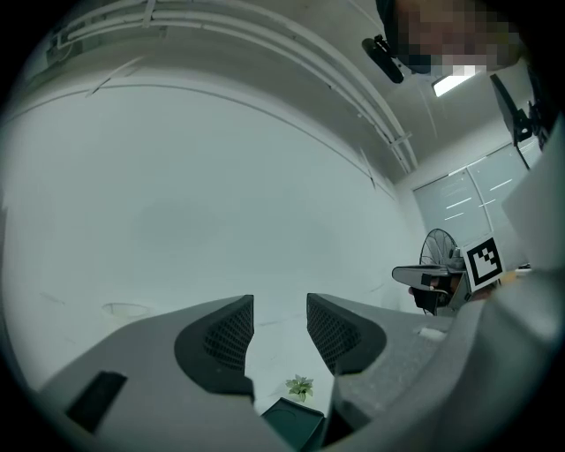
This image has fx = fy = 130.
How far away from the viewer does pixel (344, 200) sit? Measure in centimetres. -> 82.4
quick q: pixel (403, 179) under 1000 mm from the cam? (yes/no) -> no
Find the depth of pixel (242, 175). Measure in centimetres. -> 49.9
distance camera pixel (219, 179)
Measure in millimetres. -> 445
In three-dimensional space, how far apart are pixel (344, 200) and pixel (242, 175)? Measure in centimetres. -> 65.5
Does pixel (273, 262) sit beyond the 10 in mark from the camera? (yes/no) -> yes
